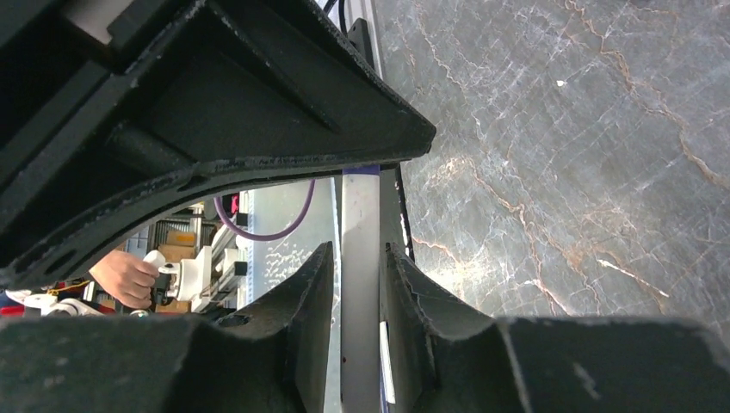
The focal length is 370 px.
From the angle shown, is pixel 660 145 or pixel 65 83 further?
pixel 660 145

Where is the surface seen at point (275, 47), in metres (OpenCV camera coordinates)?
(-0.027, -0.049, 0.113)

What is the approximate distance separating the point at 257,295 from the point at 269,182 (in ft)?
1.973

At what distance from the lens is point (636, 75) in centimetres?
19.1

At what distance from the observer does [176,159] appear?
0.091 metres

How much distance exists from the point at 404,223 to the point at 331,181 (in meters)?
0.159

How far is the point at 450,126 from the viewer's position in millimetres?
305

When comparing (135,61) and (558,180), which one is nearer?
(135,61)

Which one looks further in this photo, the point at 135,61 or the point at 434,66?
the point at 434,66

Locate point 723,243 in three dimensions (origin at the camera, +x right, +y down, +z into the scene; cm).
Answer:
(15.2, 1.5, 15.5)

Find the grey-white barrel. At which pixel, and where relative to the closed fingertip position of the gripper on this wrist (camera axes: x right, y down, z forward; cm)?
[359, 301], offset (0.0, 1.4, -2.7)

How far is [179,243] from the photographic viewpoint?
11.254 ft

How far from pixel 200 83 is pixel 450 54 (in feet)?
0.862

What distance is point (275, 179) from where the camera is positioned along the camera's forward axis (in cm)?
12.3

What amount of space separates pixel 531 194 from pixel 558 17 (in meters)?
0.113

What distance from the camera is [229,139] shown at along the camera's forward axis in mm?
105

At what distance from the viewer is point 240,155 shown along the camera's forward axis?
10.5 cm

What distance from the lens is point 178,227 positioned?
3575 mm
